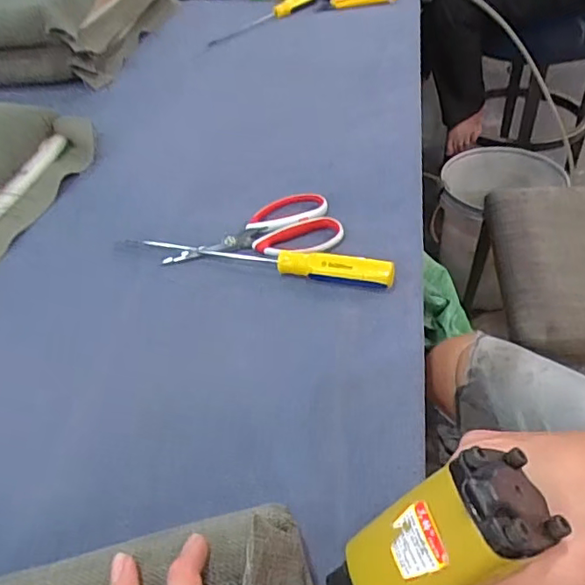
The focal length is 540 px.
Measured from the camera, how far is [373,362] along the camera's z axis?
46.0cm

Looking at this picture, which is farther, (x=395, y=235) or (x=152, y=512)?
(x=395, y=235)

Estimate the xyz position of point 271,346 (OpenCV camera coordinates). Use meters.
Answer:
(-0.020, 0.049, 0.492)

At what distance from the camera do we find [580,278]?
945 mm

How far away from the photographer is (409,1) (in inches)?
47.73

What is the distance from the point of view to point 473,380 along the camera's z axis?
55.5 centimetres

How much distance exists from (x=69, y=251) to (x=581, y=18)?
64.67 inches

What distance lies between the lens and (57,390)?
0.469 metres

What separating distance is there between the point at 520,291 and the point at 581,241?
0.203m

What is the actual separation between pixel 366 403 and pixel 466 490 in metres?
0.214

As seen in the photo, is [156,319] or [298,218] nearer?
[156,319]

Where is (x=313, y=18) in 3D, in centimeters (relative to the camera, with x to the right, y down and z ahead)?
(4.6, -58.8, 116.1)

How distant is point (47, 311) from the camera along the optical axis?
1.748 ft

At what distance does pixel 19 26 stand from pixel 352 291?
78.1cm

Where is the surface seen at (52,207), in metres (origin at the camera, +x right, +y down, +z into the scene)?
(-0.304, -0.107, 0.685)

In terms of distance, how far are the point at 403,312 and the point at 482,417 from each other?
13.7 centimetres

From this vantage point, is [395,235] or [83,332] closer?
[83,332]

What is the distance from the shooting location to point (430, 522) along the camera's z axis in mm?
229

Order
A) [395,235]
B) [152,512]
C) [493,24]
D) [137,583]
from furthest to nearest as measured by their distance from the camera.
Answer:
[493,24] > [395,235] > [152,512] > [137,583]

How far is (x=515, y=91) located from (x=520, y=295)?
1124 millimetres

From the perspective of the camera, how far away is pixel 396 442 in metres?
0.400

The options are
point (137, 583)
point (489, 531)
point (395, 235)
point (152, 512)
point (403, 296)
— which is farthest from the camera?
point (395, 235)

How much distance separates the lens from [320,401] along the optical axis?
44.3 cm
